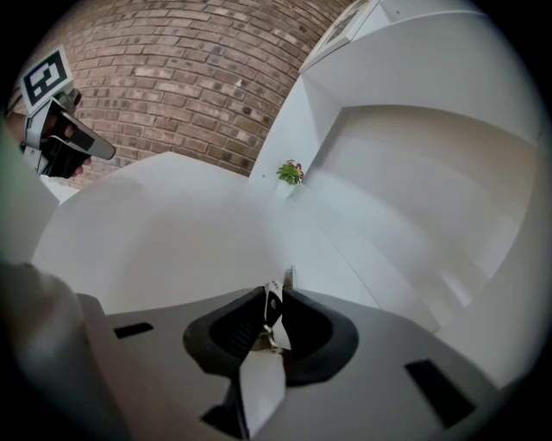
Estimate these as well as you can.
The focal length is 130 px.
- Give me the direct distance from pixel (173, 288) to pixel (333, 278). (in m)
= 0.241
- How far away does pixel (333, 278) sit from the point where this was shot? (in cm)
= 22.0
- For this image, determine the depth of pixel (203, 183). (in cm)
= 30.4
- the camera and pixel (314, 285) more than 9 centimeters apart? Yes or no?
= Yes
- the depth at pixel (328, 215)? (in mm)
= 412
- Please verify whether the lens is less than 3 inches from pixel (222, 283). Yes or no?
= No
